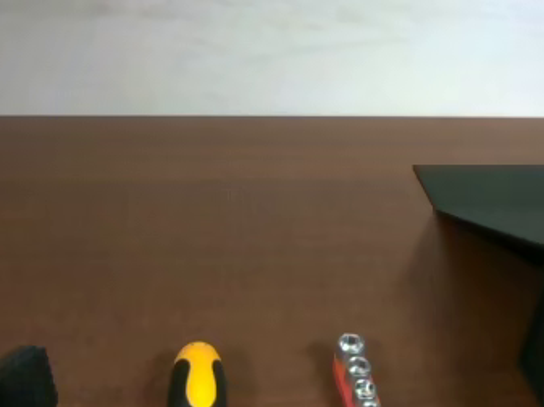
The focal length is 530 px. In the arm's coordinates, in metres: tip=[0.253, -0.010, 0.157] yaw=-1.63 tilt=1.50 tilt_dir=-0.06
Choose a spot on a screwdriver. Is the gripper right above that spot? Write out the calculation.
Screwdriver: at (197, 396)
Going straight down, the gripper lands: below the picture
Gap right in the picture ≈ -0.045 m
Gap up in the picture ≈ 0.102 m
Picture right, in the arm's axes = (cos(yaw), sin(yaw)) = (cos(-1.63), sin(-1.63)) = (-0.059, -0.998)
Picture up, in the arm's axes = (-sin(yaw), cos(yaw)) = (0.998, -0.059)
Move = gap right × picture right + gap up × picture up = -0.045 × (-0.059, -0.998) + 0.102 × (0.998, -0.059) = (0.104, 0.039) m
New position = tip + move = (0.253, -0.010) + (0.104, 0.039) = (0.357, 0.029) m
Length of the move = √(0.104² + 0.039²) = 0.111 m
Lined up (within 0.02 m)? 0.111 ≥ 0.02, so no
